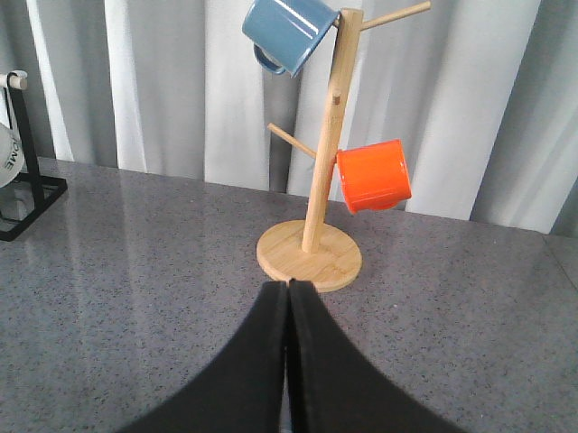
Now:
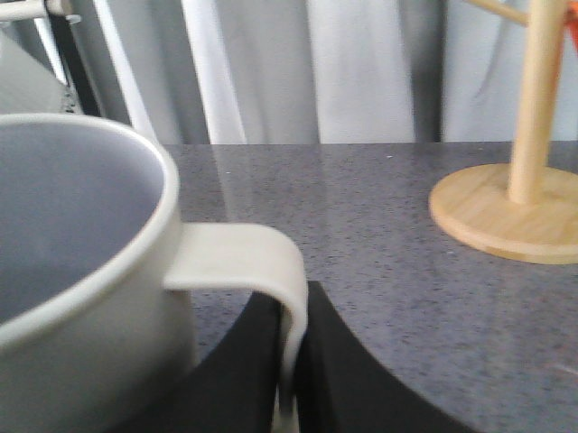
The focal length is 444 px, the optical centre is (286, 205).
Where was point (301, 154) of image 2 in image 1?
[186, 189]
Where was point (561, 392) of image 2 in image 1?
hidden
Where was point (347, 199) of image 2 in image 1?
[208, 233]
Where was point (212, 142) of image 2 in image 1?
[119, 167]
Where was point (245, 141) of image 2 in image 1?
[146, 169]
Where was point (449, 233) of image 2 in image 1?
[261, 266]
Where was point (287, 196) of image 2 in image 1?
[168, 225]
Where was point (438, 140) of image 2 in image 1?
[285, 189]
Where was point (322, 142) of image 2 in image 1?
[205, 179]
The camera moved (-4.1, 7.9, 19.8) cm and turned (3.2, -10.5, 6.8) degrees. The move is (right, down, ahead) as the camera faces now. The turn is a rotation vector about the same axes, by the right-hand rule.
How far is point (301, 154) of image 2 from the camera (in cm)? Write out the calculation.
In image 1: (186, 189)
Lens distortion: small
Corrected for the turn = (186, 189) rotated by (-3.2, 10.5, -6.8) degrees = (269, 221)
Parallax in y = 221 − 154 = 67 px
Pixels from centre = 221 − 205 = 16 px
Depth = (focal length × move down − pixels from centre × move ahead) ÷ parallax = (444 × 7.9 − 16 × 19.8) ÷ 67 = (3507.6 − 316.8) ÷ 67 = 3190.8 ÷ 67 = 47.6 cm
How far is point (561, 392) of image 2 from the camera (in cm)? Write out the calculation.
In image 1: hidden, so can't triangulate
Estimated depth ≈ 20.7 cm
